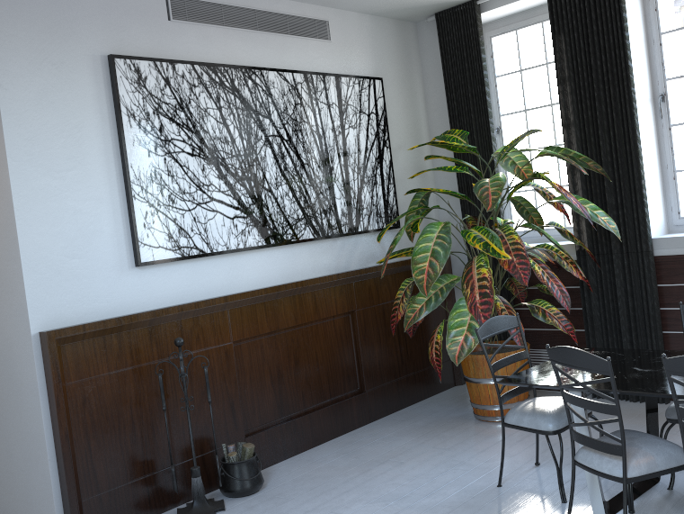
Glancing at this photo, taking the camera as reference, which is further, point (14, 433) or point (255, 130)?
point (255, 130)

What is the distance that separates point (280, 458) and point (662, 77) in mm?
3957

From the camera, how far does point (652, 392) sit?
3493 millimetres

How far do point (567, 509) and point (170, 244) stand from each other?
2.79m

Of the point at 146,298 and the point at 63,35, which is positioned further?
the point at 146,298

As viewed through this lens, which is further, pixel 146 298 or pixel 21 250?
pixel 146 298

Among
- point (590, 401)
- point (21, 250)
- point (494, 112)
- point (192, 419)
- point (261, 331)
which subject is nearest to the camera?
point (590, 401)

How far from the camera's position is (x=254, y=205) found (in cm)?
556

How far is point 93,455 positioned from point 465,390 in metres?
3.49

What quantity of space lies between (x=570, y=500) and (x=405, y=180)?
3726mm

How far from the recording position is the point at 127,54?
4.92m

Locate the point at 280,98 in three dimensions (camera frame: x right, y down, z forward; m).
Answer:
(-0.44, -1.15, 5.81)

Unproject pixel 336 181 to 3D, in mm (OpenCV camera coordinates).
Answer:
(-41, -588, 6199)

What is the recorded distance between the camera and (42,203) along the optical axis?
446 cm

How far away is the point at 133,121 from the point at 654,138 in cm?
379

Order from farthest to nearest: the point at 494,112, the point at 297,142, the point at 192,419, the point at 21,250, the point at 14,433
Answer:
the point at 494,112 > the point at 297,142 > the point at 192,419 > the point at 14,433 > the point at 21,250

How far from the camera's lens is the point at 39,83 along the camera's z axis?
14.7 ft

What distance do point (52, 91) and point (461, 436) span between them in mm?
3496

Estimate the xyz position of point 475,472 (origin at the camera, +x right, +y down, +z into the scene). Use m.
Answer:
(0.81, 1.31, 4.86)

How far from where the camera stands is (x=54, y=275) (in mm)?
4490

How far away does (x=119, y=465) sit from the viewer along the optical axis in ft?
15.4

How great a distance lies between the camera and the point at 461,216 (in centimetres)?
706

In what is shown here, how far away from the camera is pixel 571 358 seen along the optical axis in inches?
136
